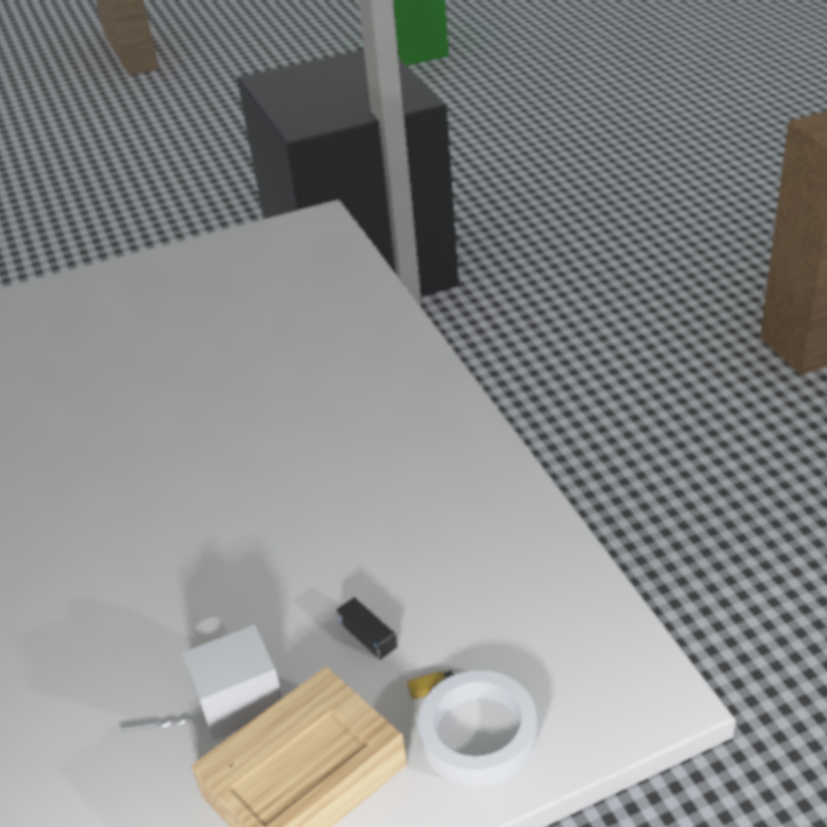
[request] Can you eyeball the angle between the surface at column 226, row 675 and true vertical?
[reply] 90 deg.
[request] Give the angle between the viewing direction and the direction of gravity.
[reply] 50 deg.
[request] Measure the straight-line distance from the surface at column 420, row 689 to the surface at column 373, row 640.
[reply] 65 mm.
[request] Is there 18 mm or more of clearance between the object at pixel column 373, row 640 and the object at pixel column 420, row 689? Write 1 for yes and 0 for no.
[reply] 1
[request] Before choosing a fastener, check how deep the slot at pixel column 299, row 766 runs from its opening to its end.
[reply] 4 mm.
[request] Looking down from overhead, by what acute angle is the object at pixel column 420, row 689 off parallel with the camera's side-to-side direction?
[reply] 15 deg.
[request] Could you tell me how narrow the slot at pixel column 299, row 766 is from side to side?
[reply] 50 mm.
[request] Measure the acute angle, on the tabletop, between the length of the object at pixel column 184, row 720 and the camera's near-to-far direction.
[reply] 90 deg.
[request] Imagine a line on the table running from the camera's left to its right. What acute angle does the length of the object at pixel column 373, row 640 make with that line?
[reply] 50 deg.
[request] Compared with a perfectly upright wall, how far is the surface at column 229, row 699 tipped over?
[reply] 1 deg.
